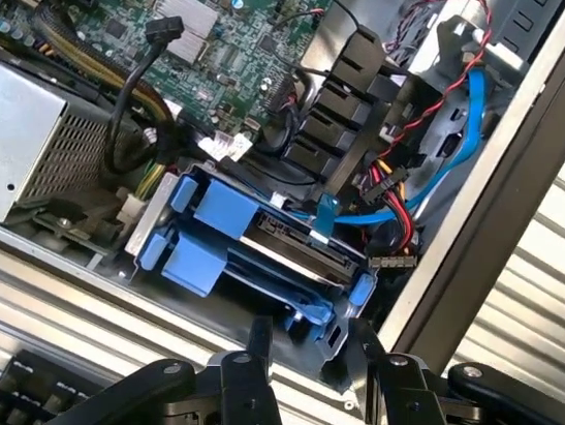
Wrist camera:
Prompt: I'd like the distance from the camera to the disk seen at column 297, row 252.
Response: Close to 8.5 inches.

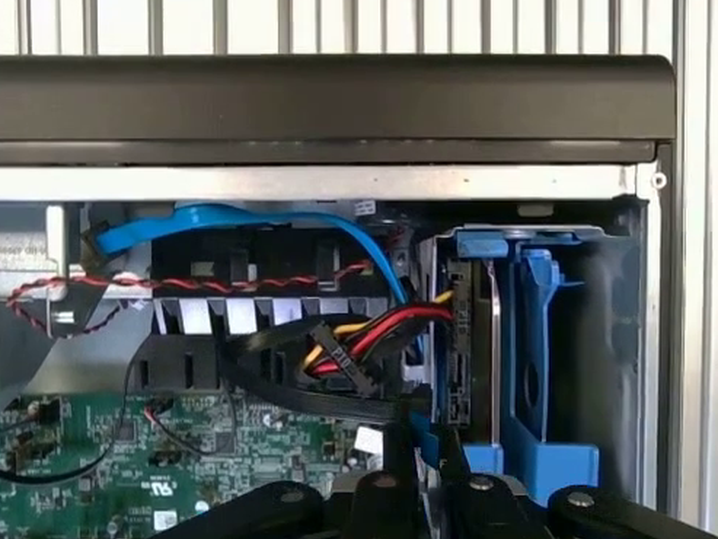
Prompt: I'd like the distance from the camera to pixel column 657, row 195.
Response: Close to 7.1 inches.

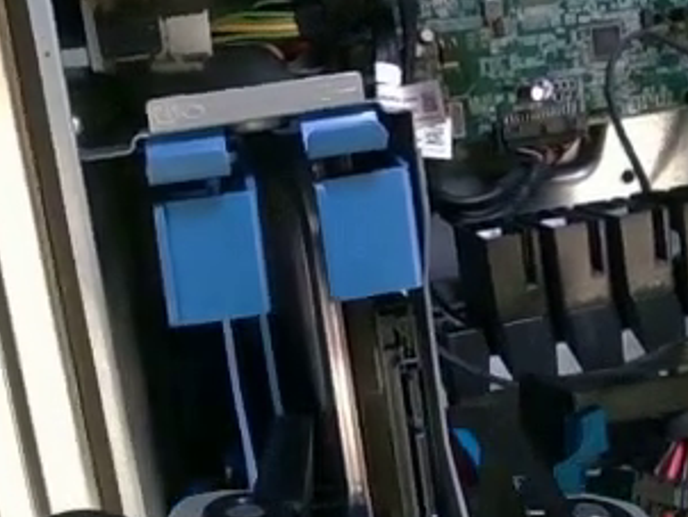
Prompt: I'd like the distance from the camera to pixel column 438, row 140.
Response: Close to 10.8 inches.

